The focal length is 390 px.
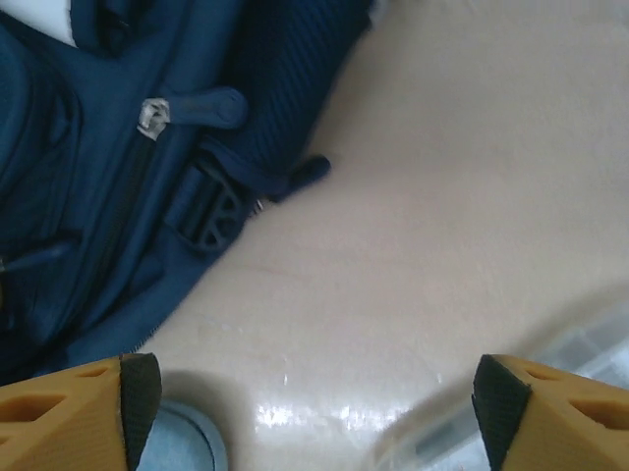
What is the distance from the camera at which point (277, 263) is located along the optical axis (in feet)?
0.614

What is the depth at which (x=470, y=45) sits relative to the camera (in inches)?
6.27

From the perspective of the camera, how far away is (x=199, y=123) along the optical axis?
0.141 meters

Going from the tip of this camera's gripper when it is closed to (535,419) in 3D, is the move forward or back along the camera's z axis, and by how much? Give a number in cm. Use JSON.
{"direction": "back", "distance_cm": 2.4}

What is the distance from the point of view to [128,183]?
157 mm

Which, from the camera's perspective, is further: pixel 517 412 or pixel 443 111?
pixel 443 111

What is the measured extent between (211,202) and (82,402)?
0.306 ft

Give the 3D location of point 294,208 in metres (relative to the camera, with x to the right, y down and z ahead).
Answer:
(-0.010, -0.013, 0.183)

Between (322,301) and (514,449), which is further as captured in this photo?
(322,301)

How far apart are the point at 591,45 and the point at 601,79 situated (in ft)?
0.046

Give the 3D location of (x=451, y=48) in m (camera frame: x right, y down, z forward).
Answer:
(0.057, -0.079, 0.161)

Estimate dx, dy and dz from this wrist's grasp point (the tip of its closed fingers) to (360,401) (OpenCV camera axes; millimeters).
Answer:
(20, 43, 86)

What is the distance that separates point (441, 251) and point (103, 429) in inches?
5.40

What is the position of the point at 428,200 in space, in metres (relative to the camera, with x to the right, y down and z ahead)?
(0.049, -0.015, 0.167)

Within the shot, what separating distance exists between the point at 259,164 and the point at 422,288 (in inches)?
3.47

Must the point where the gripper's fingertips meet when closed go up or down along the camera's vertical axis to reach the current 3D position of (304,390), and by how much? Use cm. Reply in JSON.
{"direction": "down", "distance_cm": 4.0}

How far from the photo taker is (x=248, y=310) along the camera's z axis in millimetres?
193

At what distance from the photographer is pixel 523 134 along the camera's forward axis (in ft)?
0.511

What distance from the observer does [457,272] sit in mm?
165

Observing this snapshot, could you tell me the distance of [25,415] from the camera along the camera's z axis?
72 millimetres

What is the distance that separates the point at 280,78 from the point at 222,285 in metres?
0.106

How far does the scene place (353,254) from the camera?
0.581 feet

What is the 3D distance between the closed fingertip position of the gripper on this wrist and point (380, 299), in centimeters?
8.6

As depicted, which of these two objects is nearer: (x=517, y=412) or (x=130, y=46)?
(x=517, y=412)

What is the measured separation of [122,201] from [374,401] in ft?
0.469
